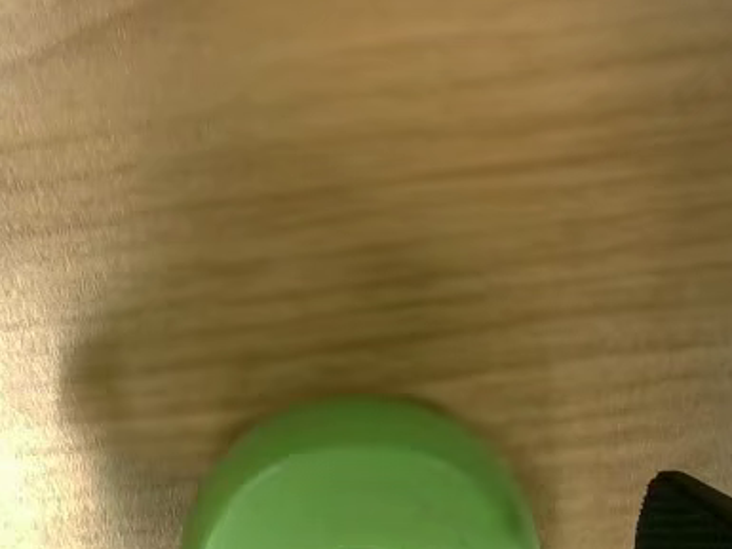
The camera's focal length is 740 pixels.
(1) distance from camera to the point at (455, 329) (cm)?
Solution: Roughly 11.8 cm.
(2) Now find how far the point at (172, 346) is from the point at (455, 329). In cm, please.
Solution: Somewhere around 4.5 cm.
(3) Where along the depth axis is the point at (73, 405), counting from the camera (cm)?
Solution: I'd say 11.5 cm.
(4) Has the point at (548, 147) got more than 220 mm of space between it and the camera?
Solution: no
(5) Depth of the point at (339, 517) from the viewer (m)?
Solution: Approximately 0.101 m.
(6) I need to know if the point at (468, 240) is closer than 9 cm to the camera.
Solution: no
